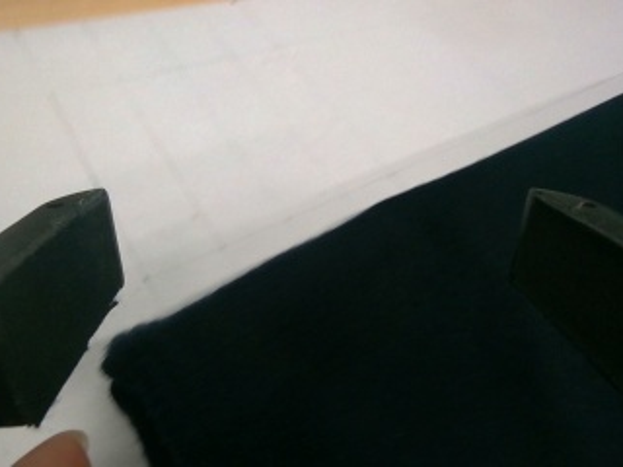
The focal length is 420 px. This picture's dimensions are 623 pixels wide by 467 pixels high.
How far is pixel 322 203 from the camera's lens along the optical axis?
18.4cm

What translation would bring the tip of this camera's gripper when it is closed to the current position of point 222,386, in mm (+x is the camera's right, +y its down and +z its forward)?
(-24, 45, 4)

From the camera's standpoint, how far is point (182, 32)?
0.749ft

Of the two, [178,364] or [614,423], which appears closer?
[178,364]

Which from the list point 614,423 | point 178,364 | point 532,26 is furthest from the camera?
point 532,26

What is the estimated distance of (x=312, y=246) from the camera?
0.150 meters

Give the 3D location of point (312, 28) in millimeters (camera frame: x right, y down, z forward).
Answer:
(0, -126, 259)

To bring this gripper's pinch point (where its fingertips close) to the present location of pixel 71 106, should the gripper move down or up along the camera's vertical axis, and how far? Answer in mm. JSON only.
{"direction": "up", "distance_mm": 52}

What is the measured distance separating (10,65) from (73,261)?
17.1 cm

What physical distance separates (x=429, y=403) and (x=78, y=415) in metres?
0.104

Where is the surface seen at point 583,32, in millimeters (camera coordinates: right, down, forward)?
(221, -164, 351)

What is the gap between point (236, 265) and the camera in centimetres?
15.8

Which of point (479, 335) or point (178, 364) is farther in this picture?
point (479, 335)

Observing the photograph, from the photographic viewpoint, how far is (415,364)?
136 mm

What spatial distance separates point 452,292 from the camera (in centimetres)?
15.4

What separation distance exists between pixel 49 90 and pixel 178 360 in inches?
5.78

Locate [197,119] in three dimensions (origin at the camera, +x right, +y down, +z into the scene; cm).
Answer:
(-5.3, -5.3, 19.4)

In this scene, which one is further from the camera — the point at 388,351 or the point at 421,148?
the point at 421,148

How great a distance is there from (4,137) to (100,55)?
6.6 cm

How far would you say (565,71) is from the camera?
12.01 inches

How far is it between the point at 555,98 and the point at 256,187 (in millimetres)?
218

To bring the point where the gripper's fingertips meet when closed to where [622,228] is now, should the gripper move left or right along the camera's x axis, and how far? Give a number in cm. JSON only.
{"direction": "right", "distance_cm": 5.0}

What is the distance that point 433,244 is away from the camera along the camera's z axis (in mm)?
163

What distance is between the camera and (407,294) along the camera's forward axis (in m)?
0.148

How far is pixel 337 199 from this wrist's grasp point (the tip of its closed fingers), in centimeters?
8.1

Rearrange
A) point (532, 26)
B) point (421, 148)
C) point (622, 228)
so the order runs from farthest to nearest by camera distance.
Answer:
point (532, 26) > point (421, 148) > point (622, 228)

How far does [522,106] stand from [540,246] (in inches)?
8.58
